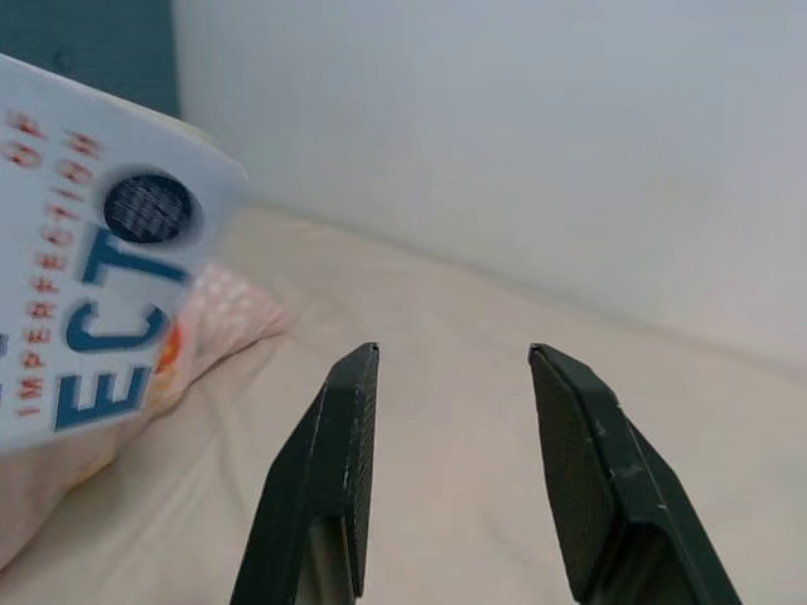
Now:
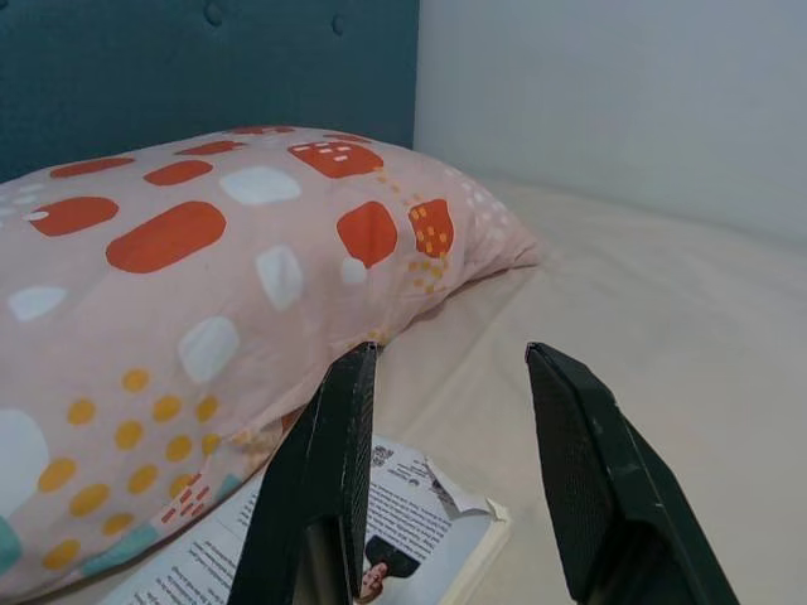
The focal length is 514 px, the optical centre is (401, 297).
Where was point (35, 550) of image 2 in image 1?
out of view
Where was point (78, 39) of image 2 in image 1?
out of view
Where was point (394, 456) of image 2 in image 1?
out of view
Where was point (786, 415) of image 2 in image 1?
[450, 490]
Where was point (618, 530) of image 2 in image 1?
on the gripper
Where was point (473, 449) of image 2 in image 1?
[176, 584]
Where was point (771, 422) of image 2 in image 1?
[436, 500]
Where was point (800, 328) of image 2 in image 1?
[487, 388]
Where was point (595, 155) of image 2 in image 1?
[357, 198]
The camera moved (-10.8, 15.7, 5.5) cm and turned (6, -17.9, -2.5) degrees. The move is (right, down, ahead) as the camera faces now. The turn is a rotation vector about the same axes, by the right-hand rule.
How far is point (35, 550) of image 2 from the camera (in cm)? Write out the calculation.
In image 1: out of view, so can't triangulate
Estimated depth ≈ 24.0 cm
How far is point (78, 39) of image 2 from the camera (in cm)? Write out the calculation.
In image 1: out of view, so can't triangulate
Estimated depth ≈ 49.0 cm
